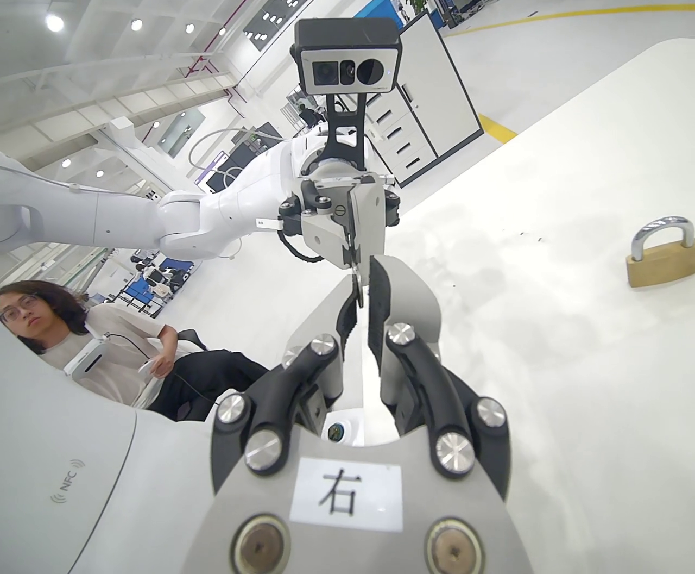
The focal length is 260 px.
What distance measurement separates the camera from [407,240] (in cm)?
44.8

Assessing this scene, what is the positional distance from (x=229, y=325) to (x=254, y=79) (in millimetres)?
5634

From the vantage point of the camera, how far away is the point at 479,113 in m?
2.35

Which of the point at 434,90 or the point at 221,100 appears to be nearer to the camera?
the point at 434,90

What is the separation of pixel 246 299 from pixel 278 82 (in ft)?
17.11

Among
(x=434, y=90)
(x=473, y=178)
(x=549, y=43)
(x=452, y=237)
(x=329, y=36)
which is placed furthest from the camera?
(x=549, y=43)

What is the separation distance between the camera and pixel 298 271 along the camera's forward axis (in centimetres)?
254.3

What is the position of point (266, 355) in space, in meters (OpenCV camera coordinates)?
(-0.659, 0.628, 1.951)

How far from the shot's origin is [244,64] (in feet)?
17.97

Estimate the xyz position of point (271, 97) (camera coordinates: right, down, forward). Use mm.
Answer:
(-1878, -3972, 5720)

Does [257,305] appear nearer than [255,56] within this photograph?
Yes

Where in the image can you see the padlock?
(656, 261)

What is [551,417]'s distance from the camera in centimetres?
18.2

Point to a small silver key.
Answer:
[358, 278]

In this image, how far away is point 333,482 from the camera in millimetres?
52

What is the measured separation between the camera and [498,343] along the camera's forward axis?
0.24 m

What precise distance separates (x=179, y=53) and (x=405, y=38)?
222.02 inches

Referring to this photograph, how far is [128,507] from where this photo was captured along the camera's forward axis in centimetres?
22.1

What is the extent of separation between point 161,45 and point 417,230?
656.7 cm
